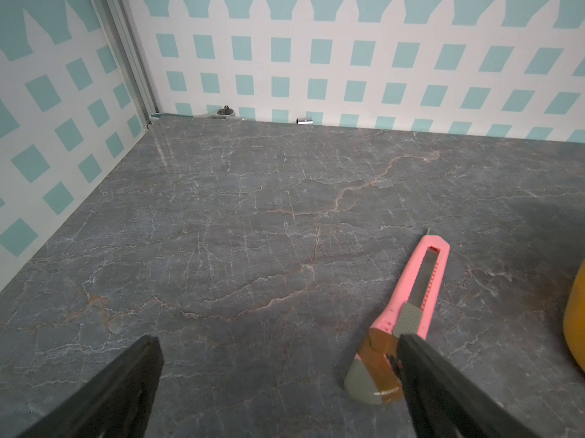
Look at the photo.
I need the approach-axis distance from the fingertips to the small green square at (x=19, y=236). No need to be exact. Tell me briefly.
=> 17 cm from the fingertips.
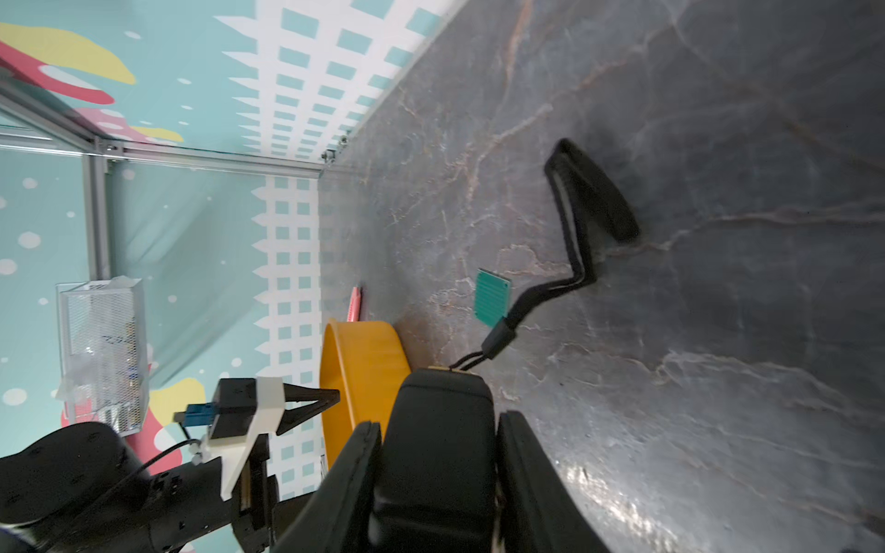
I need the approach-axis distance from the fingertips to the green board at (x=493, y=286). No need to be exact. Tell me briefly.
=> 10 cm from the fingertips.
